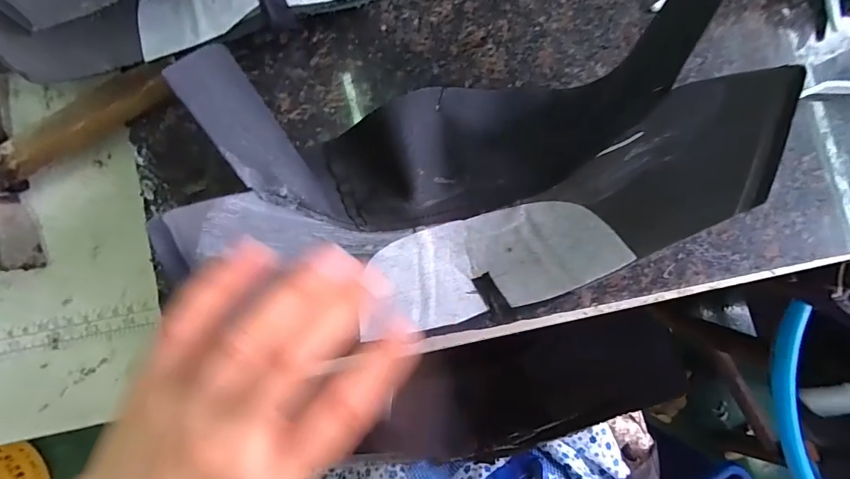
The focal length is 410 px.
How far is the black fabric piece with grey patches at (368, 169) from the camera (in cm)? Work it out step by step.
Edge pixels: (166, 79), (799, 100)
Real size ≈ 32.7 cm
Size in the image = √((799 − 166)² + (100 − 79)²) = 633 px
Distance = focal length × real size / size in the image = 410 × 32.7 / 633 = 21.2 cm
